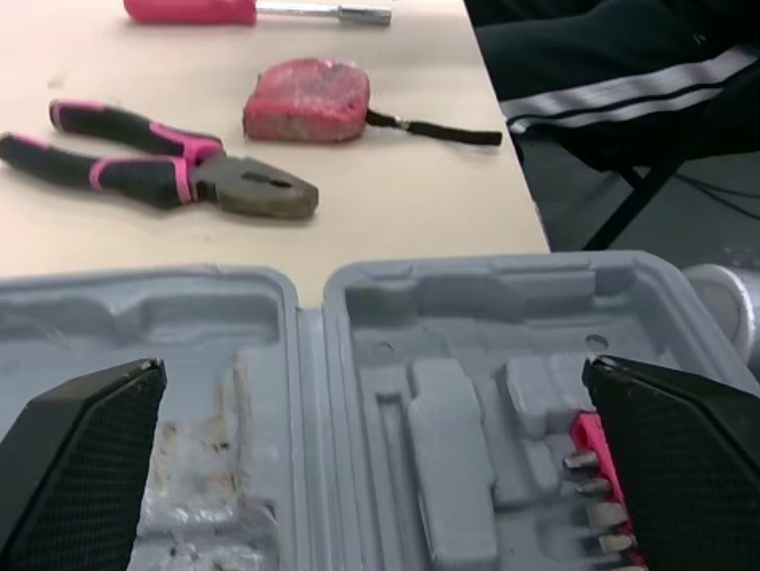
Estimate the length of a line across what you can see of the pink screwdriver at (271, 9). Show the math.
True span ≈ 17.0 cm
Opposite edges: (124, 2), (390, 16)
Apparent span = √((390 − 124)² + (16 − 2)²) = 266 px
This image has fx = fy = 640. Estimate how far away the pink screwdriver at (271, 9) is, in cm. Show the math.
Distance = focal length × true span / apparent span = 640 × 17.0 / 266 = 40.9 cm
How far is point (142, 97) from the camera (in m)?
0.33
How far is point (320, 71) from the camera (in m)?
0.32
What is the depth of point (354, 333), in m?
0.21
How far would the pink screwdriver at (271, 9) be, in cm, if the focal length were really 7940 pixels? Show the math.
Distance = focal length × true span / apparent span = 7940 × 17.0 / 266 = 507.4 cm
